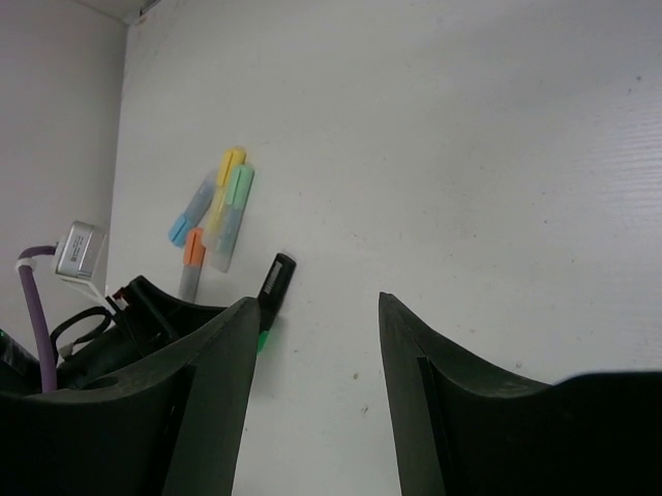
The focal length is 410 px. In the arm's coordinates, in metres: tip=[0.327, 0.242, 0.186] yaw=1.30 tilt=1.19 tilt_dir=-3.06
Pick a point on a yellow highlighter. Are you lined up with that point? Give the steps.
Yellow highlighter: pixel (235, 155)
Spot straight below the gripper: (487, 312)
Error right in the picture ≈ -0.248 m
Error up in the picture ≈ 0.175 m
Picture right, in the arm's axes = (cos(yaw), sin(yaw)) = (cos(1.30), sin(1.30)) = (0.267, 0.964)
Picture up, in the arm's axes = (-sin(yaw), cos(yaw)) = (-0.964, 0.267)
Move = error right * picture right + error up * picture up = -0.248 * (0.267, 0.964) + 0.175 * (-0.964, 0.267) = (-0.235, -0.192) m
Goal = tip + move = (0.327, 0.242) + (-0.235, -0.192) = (0.092, 0.050) m
Distance to move = sqrt((-0.235)^2 + (-0.192)^2) = 0.303 m
Lined up (within 0.02 m)? 0.303 >= 0.02, so no
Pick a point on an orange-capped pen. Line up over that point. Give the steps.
Orange-capped pen: pixel (193, 252)
Spot straight below the gripper: (487, 312)
Error right in the picture ≈ -0.329 m
Error up in the picture ≈ 0.080 m
Picture right, in the arm's axes = (cos(yaw), sin(yaw)) = (cos(1.30), sin(1.30)) = (0.267, 0.964)
Picture up, in the arm's axes = (-sin(yaw), cos(yaw)) = (-0.964, 0.267)
Move = error right * picture right + error up * picture up = -0.329 * (0.267, 0.964) + 0.080 * (-0.964, 0.267) = (-0.165, -0.296) m
Goal = tip + move = (0.327, 0.242) + (-0.165, -0.296) = (0.162, -0.054) m
Distance to move = sqrt((-0.165)^2 + (-0.296)^2) = 0.339 m
Lined up before the move (within 0.02 m)? 0.339 >= 0.02, so no
